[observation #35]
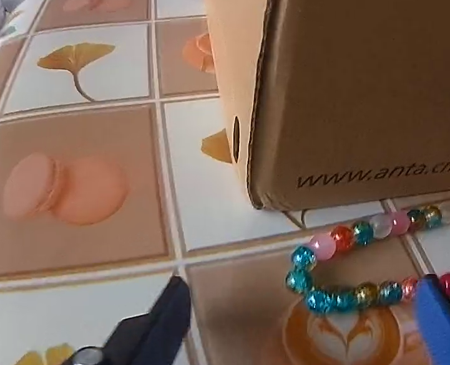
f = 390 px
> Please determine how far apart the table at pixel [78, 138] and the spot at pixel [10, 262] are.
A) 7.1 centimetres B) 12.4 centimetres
A
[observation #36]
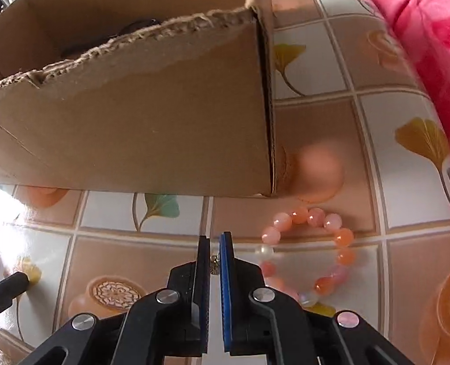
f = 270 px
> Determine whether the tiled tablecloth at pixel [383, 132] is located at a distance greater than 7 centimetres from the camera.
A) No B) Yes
B
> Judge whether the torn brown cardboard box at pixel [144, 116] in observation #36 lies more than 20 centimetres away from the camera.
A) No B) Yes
A
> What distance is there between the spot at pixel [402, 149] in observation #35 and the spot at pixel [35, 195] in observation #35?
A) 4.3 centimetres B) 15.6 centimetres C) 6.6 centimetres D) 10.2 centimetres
B
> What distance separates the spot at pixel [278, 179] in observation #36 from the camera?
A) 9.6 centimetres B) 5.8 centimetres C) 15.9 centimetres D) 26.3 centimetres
C
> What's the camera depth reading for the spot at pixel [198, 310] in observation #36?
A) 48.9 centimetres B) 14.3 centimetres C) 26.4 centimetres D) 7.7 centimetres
D
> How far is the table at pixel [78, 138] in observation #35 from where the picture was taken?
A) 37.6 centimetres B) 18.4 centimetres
B
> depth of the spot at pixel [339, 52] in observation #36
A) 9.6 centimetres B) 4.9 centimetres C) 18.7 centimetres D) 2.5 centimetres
C
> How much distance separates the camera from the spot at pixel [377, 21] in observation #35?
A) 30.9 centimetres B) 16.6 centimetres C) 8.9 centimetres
C
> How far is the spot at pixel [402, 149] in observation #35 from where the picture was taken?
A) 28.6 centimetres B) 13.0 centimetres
B
